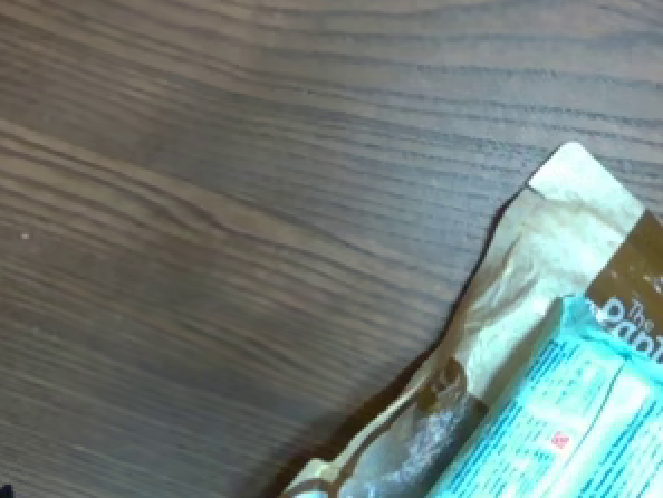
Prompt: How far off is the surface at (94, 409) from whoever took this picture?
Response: Roughly 30 centimeters

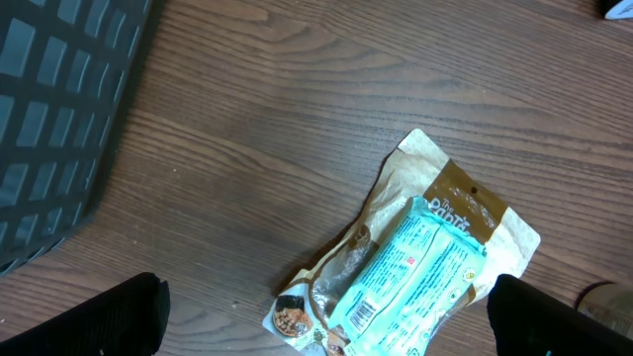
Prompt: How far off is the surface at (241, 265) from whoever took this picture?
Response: Roughly 30 centimeters

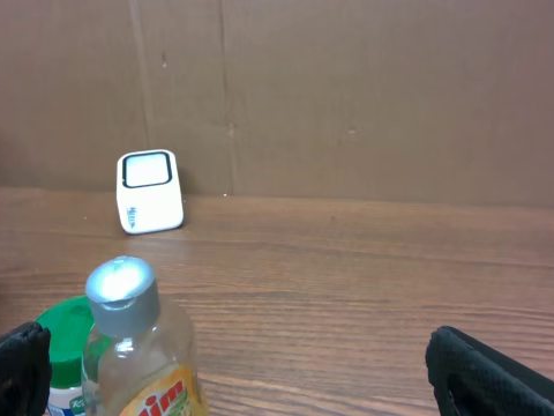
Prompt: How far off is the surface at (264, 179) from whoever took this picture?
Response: Roughly 64 centimeters

